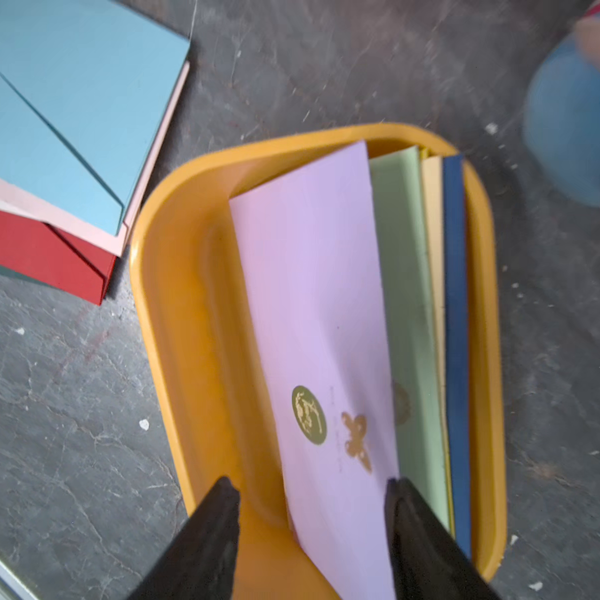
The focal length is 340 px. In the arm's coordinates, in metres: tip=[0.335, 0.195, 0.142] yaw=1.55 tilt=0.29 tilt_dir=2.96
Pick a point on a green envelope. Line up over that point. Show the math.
Green envelope: at (396, 169)
Where the gripper would land: (313, 387)
Error right in the picture: about 0.034 m
Error up in the picture: about 0.092 m
Picture right, in the arm's axes = (cos(yaw), sin(yaw)) = (cos(1.55), sin(1.55)) = (0.021, 1.000)
Picture up, in the arm's axes = (-sin(yaw), cos(yaw)) = (-1.000, 0.021)
Move = error right * picture right + error up * picture up = 0.034 * (0.021, 1.000) + 0.092 * (-1.000, 0.021) = (-0.091, 0.036) m
Target = tip + move = (0.335, 0.195) + (-0.091, 0.036) = (0.244, 0.231) m
Length of the move = sqrt((-0.091)^2 + 0.036^2) = 0.098 m
Already lined up (within 0.02 m)? 0.098 >= 0.02, so no
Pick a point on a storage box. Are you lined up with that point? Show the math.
Storage box: at (200, 192)
Where the gripper would land: (313, 387)
Error right in the picture: about -0.054 m
Error up in the picture: about 0.085 m
Picture right, in the arm's axes = (cos(yaw), sin(yaw)) = (cos(1.55), sin(1.55)) = (0.021, 1.000)
Picture up, in the arm's axes = (-sin(yaw), cos(yaw)) = (-1.000, 0.021)
Move = error right * picture right + error up * picture up = -0.054 * (0.021, 1.000) + 0.085 * (-1.000, 0.021) = (-0.086, -0.052) m
Target = tip + move = (0.335, 0.195) + (-0.086, -0.052) = (0.249, 0.143) m
Length of the move = sqrt((-0.086)^2 + (-0.052)^2) = 0.100 m
Lined up (within 0.02 m)? 0.100 >= 0.02, so no
